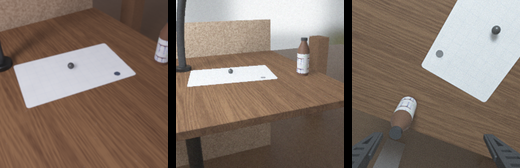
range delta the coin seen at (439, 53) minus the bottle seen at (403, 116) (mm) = 79
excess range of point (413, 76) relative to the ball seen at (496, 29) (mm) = 74
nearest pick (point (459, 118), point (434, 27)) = point (434, 27)
